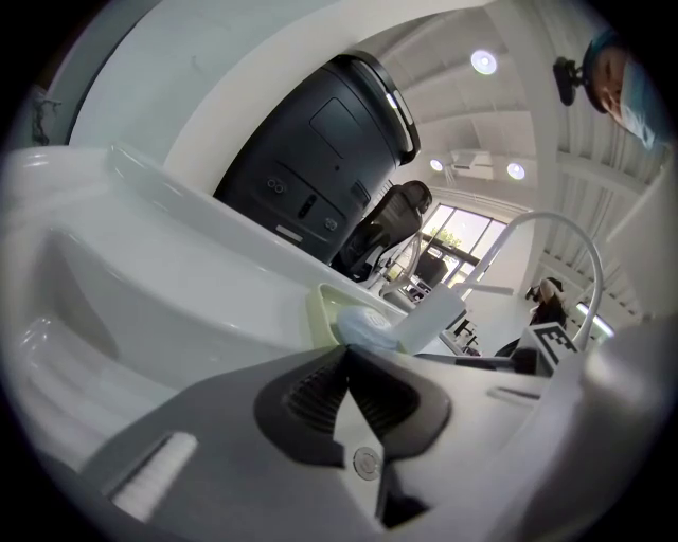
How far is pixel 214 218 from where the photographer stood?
4.52 inches

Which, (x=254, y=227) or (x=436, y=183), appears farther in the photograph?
(x=436, y=183)

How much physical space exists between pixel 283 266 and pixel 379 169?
0.567 m

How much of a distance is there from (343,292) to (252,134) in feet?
1.468

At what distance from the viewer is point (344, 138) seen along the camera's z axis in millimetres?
399

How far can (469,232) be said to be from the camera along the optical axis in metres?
4.464

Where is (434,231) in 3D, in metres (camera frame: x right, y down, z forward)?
(3.518, -1.482, 5.457)

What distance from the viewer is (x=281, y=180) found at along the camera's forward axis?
1.281 feet

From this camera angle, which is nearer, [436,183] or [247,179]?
[247,179]

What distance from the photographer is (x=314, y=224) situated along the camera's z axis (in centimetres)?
52.3

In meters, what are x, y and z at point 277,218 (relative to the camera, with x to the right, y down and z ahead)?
(-0.194, -0.155, 0.444)

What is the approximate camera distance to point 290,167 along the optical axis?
1.255 ft

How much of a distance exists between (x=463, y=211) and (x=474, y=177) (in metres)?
1.278

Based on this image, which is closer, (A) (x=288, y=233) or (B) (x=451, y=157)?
(A) (x=288, y=233)

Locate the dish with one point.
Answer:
(327,312)

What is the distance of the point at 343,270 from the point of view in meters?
1.106

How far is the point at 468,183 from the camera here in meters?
4.296

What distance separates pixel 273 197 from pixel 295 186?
0.068 metres
